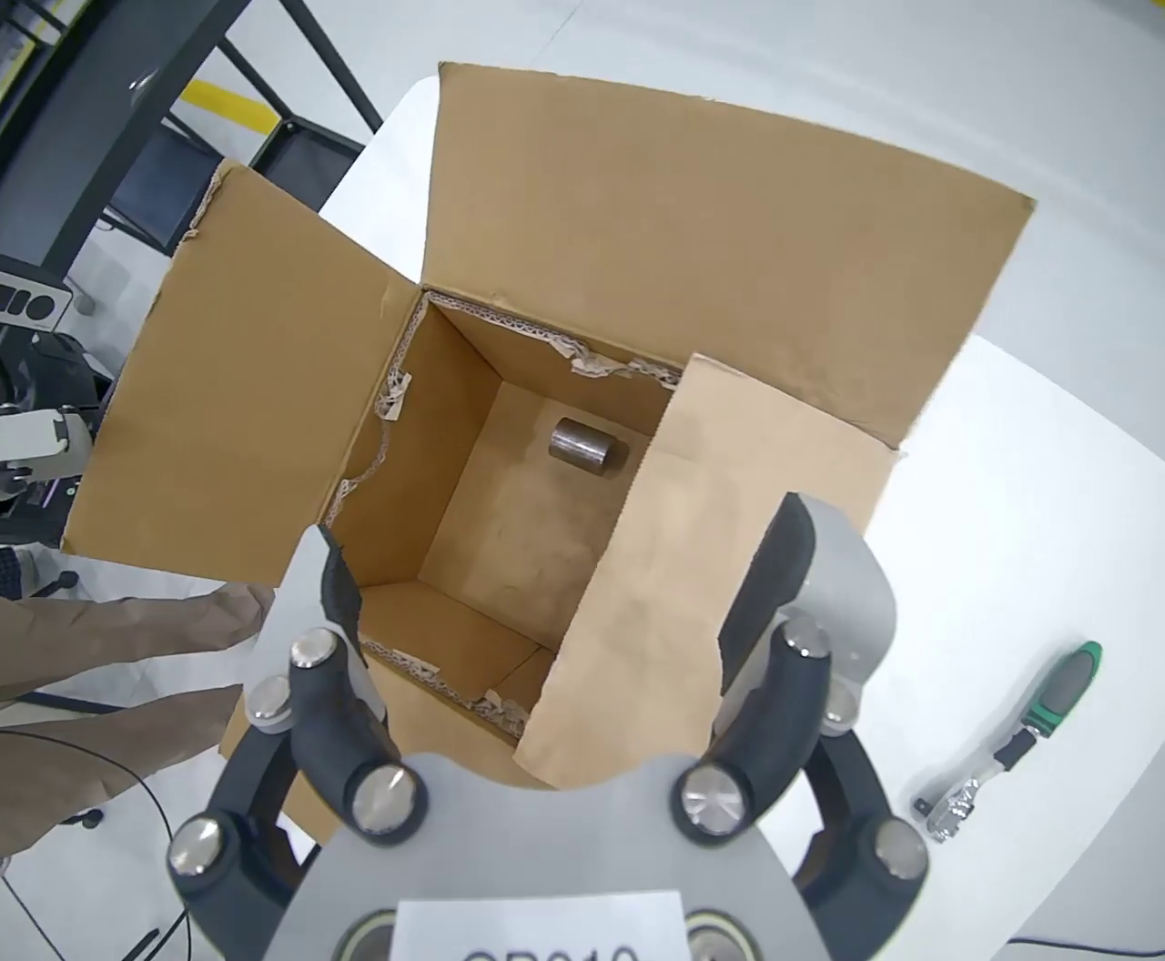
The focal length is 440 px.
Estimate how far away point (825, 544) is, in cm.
8.3
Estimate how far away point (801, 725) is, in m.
0.064
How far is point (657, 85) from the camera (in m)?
1.168
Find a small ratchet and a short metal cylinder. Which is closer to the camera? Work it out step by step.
Small ratchet: at (1010, 747), depth ≈ 30.2 cm
Short metal cylinder: at (587, 450), depth ≈ 38.2 cm
Compare the depths: 30.2 < 38.2
Answer: small ratchet
